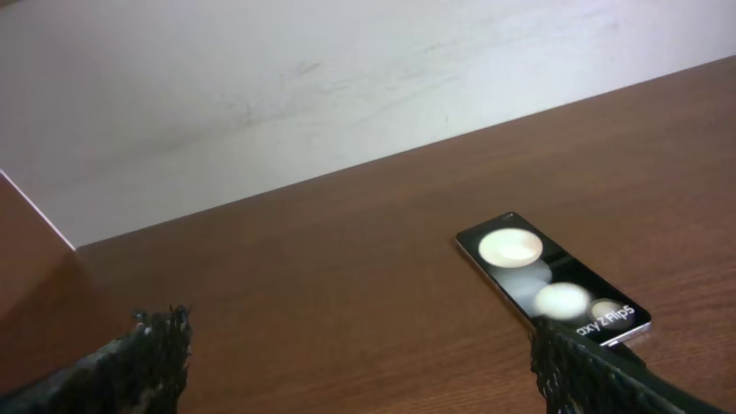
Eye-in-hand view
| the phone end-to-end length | 17 centimeters |
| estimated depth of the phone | 30 centimeters |
